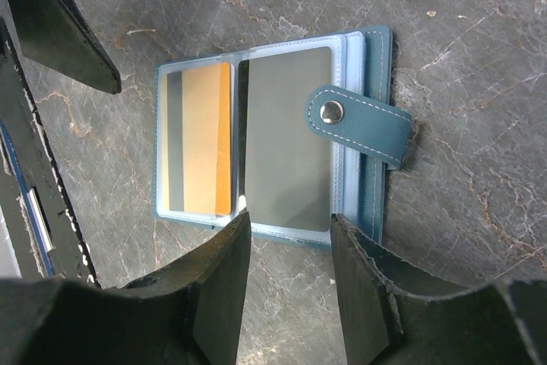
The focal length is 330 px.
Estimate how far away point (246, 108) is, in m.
0.169
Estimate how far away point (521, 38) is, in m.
0.122
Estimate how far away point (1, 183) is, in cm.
35.8
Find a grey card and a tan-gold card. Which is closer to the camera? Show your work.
Grey card: pixel (287, 180), depth ≈ 16.1 cm
Tan-gold card: pixel (195, 87), depth ≈ 19.3 cm
Comparison: 16.1 < 19.3
Closer: grey card
